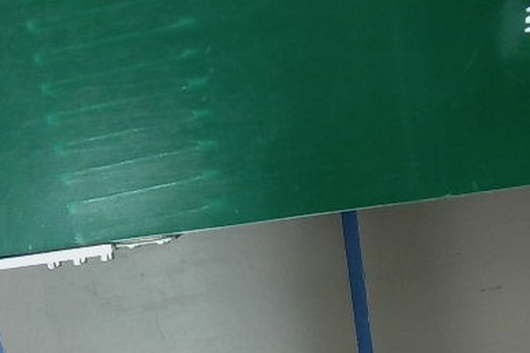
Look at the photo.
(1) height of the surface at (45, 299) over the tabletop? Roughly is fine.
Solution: 0 millimetres.
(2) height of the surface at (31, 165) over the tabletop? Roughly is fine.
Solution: 71 millimetres.
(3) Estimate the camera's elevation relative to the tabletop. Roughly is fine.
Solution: 401 millimetres.
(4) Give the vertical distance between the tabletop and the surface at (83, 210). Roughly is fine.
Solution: 72 millimetres.
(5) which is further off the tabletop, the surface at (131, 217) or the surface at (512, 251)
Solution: The surface at (131, 217).
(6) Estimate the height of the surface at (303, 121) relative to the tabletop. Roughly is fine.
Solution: 72 millimetres.
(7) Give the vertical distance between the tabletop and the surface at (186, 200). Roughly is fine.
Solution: 72 millimetres.
